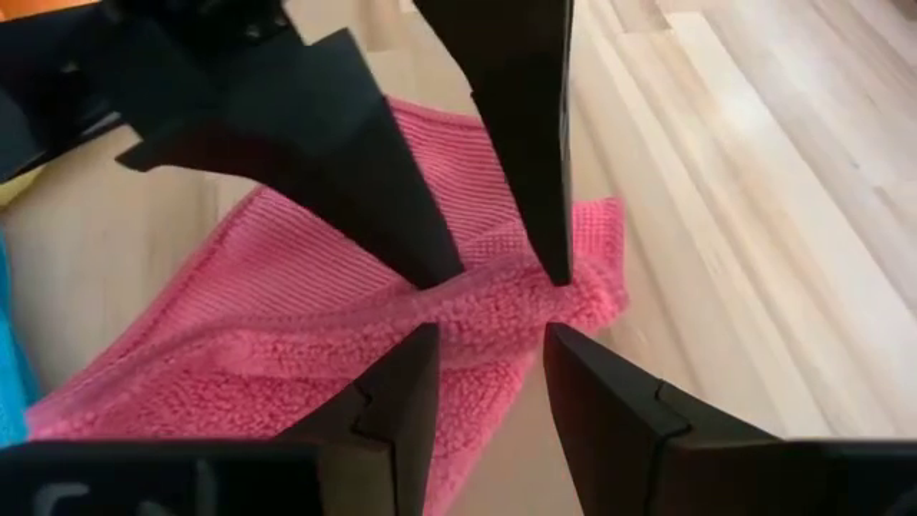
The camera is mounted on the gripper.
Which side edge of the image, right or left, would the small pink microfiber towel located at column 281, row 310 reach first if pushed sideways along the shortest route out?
Left.

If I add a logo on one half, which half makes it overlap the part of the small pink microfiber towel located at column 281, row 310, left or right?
Left.

